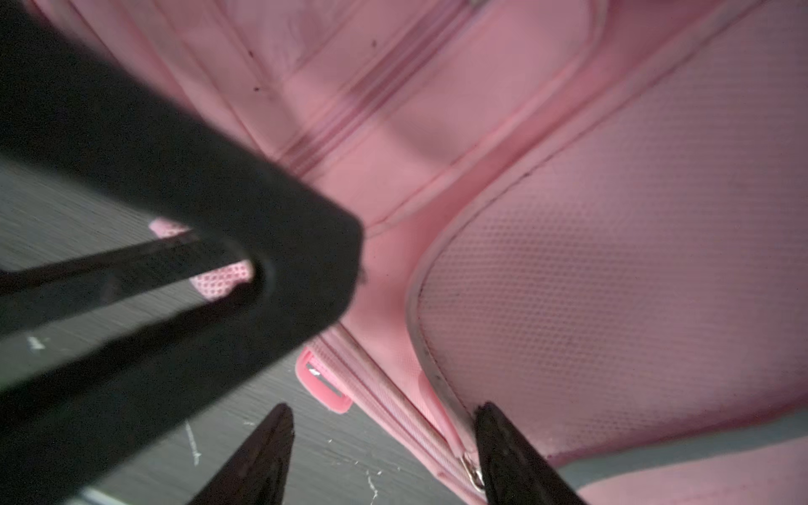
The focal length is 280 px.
what depth is the pink strap at (338, 404) at
(in m) Leave out the unit.

0.195

left shift needed to align gripper with the pink strap at (338, 404)? Answer yes or no.

Yes

